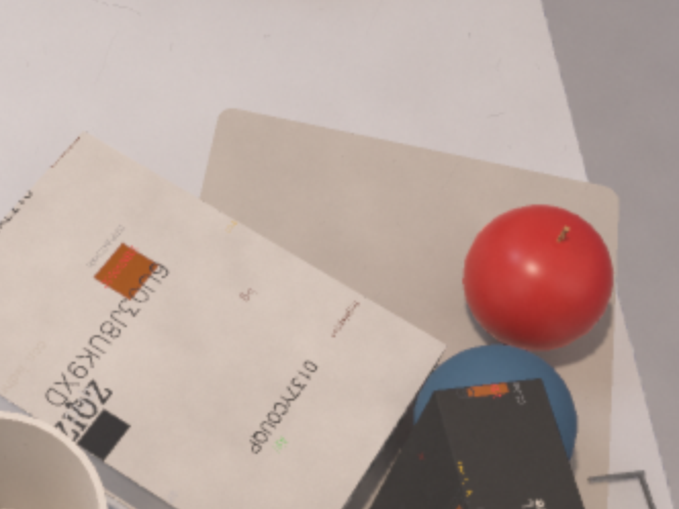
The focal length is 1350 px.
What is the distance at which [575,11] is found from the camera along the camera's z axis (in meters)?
2.053

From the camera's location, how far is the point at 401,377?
638mm

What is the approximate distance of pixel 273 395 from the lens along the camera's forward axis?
0.620 m

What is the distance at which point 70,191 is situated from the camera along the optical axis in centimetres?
66.0

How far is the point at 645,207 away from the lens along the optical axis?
187.4 centimetres

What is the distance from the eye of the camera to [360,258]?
71.2 cm

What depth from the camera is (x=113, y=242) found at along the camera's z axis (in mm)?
649

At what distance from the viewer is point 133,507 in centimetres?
61.1
